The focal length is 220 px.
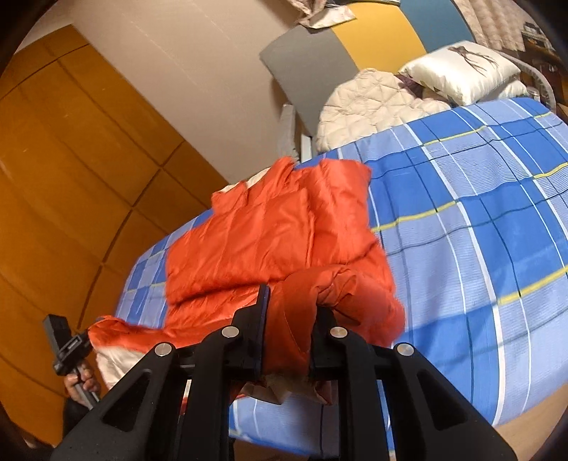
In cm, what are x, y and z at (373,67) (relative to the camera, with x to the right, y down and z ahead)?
(41.6, -78.5, 72.2)

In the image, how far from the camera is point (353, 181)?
0.30 metres

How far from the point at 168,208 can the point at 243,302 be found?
49.33 inches

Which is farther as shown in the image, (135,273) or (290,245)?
(135,273)

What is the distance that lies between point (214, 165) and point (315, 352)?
190.5cm

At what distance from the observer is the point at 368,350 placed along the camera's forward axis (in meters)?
0.07

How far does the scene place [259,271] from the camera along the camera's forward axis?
0.29m

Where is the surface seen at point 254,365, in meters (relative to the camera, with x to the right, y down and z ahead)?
(-0.010, 0.043, 0.065)

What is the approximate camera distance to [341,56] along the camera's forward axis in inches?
28.59

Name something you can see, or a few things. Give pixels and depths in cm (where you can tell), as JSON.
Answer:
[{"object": "cream quilted blanket", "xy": [373, 103], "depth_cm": 69.8}, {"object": "white pillow", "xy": [462, 71]}]

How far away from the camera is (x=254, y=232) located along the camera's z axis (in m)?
0.34

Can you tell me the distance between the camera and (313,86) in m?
0.86

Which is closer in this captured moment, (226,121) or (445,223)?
(445,223)

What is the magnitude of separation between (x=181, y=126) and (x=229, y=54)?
711mm

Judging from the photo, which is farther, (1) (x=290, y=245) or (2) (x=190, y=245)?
(2) (x=190, y=245)

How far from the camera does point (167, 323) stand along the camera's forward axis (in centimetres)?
41.1

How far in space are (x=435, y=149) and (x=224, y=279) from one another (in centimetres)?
44.5

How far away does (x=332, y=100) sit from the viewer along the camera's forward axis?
742mm
